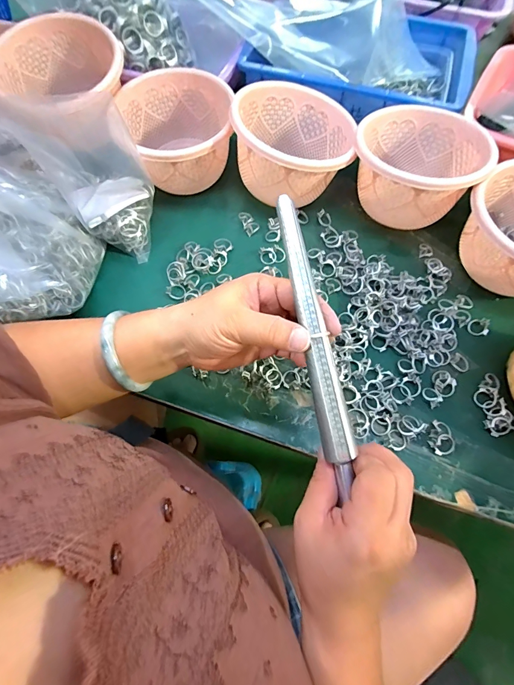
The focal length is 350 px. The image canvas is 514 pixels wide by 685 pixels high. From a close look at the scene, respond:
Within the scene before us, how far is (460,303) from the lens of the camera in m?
0.392

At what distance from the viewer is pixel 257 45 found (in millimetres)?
492

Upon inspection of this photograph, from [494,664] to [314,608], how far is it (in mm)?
1010

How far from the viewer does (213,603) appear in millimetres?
181

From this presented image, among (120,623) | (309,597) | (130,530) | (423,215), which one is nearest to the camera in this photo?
(120,623)

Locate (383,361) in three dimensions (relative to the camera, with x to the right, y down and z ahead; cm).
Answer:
(13.5, 2.0, 37.0)

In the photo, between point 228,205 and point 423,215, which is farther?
point 228,205

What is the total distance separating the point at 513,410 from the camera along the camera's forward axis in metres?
0.340

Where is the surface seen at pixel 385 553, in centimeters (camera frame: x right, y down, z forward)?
(7.4, 12.2, 20.2)

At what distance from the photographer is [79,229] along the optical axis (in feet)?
1.310

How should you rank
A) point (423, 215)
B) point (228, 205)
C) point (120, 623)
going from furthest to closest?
point (228, 205)
point (423, 215)
point (120, 623)

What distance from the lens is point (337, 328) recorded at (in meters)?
0.243

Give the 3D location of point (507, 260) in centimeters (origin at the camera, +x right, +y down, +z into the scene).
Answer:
(24.8, -8.2, 34.6)

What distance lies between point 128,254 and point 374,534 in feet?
1.263

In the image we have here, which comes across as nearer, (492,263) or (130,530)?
(130,530)

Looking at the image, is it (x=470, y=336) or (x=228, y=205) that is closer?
(x=470, y=336)

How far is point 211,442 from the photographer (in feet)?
3.372

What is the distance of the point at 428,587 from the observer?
1.212 feet

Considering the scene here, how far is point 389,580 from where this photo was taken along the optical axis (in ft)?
0.691

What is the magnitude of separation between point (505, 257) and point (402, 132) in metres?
0.215

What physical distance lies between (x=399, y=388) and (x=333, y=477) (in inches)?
5.96

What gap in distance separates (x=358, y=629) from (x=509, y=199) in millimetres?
467

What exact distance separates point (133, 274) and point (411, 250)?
0.340m
